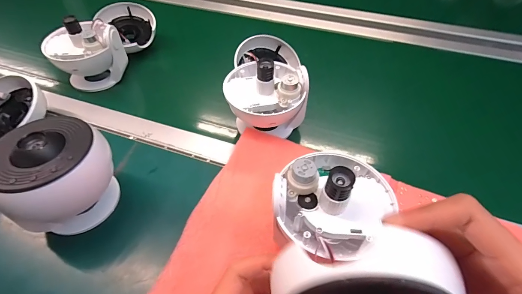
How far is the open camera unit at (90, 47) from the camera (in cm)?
56.1
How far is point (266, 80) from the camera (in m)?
0.423
